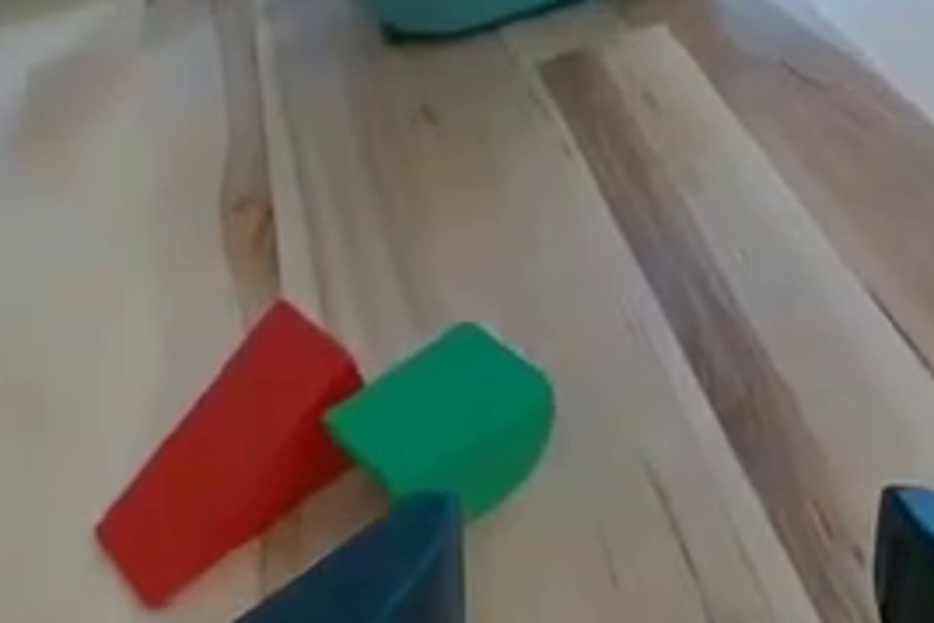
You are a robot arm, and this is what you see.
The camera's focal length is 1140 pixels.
What's the minimum gripper opening that fits around the red block at pixel (250, 456), in inches? Answer in JSON.
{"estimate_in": 1.2}
Ignore everything else; how wide is the green block at pixel (442, 425), in inches? Answer in JSON.
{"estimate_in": 1.5}
I need the length of the red block at pixel (250, 456). I need it in inches. Answer in JSON.
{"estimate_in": 2.6}
Find the real distance, not the image one, between the red block at pixel (250, 456) and the green block at pixel (442, 425). I need it in inches. Answer in JSON.
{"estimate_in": 1.7}
